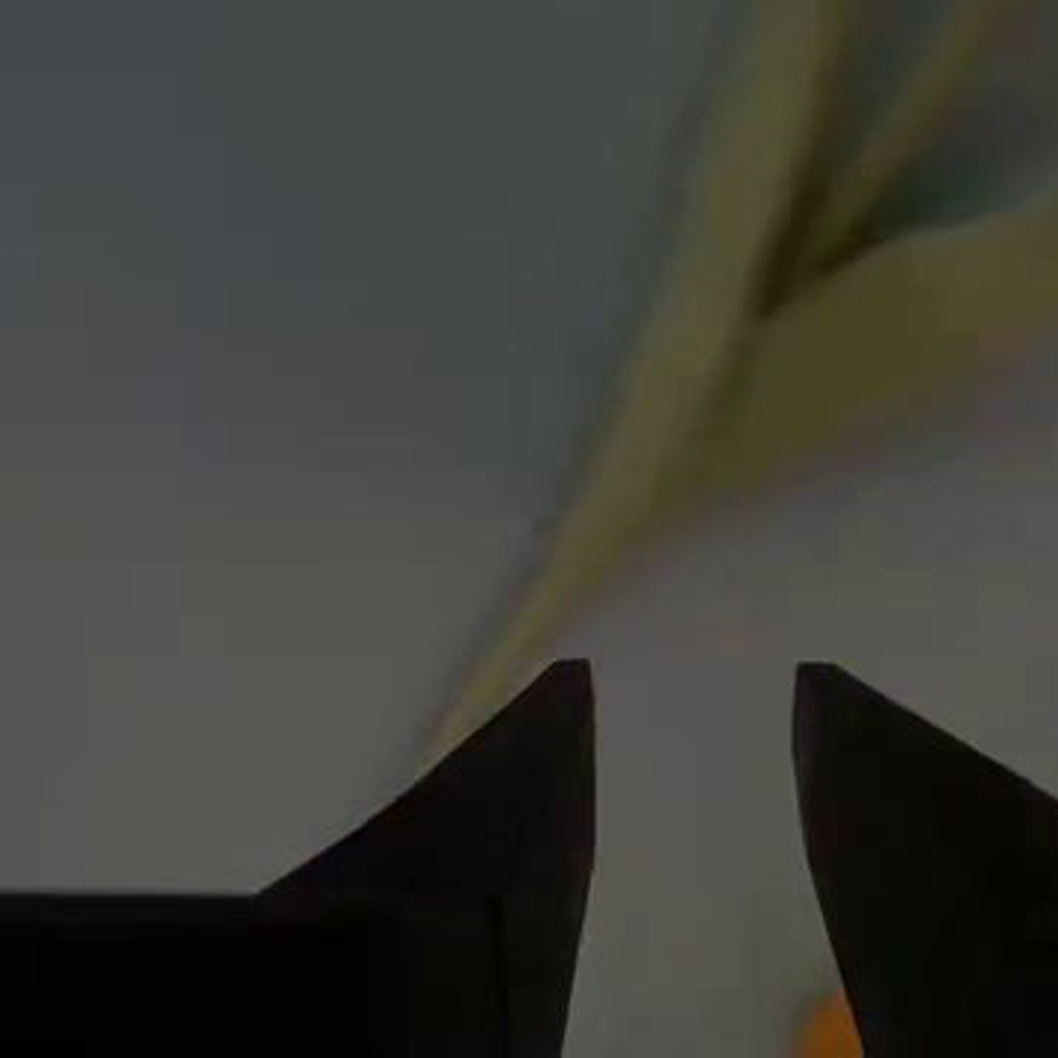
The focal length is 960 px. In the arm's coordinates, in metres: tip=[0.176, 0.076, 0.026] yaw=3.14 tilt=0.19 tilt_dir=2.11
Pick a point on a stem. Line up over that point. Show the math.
Stem: pixel (662, 442)
Where the gripper would land: (658, 533)
Error right in the image ≈ 0.000 m
Error up in the image ≈ 0.015 m
Image right, in the arm's axes = (cos(yaw), sin(yaw)) = (cos(3.14), sin(3.14)) = (-1.000, 0.002)
Image up, in the arm's axes = (-sin(yaw), cos(yaw)) = (-0.002, -1.000)
Move = error right · image right + error up · image up = 0.000 · (-1.000, 0.002) + 0.015 · (-0.002, -1.000) = (0.000, -0.015) m
Target = tip + move = (0.176, 0.076) + (0.000, -0.015) = (0.176, 0.061) m
Length of the move = √(0.000² + (-0.015)²) = 0.015 m
Lined up to begin with (within 0.02 m)? 0.015 < 0.02, so yes
